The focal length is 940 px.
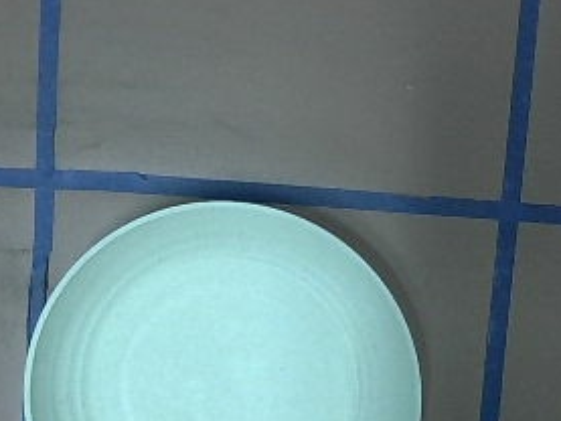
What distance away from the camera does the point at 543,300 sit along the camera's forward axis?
1.592 feet

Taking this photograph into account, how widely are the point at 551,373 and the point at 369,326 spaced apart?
10.1cm

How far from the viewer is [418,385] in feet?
1.537

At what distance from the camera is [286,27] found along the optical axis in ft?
1.587

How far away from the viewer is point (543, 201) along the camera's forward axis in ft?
1.582

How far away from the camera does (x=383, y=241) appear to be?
48.8 centimetres

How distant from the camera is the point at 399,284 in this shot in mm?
489

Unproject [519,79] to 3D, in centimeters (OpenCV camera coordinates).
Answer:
(12.3, -6.7, 47.9)

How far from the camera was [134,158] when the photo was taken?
49.2 cm

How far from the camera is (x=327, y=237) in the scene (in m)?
0.465

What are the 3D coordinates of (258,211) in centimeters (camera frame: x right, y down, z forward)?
(-1.1, 0.1, 46.4)

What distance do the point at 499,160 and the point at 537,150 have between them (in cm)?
2.0

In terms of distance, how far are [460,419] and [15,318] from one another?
9.55 inches

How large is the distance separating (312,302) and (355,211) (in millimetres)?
53

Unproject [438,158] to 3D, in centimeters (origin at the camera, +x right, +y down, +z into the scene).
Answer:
(8.2, -2.7, 48.4)

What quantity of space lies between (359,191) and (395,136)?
0.111ft

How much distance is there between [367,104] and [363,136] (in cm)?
1.7

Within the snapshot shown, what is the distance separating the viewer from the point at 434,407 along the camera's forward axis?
49.2 centimetres
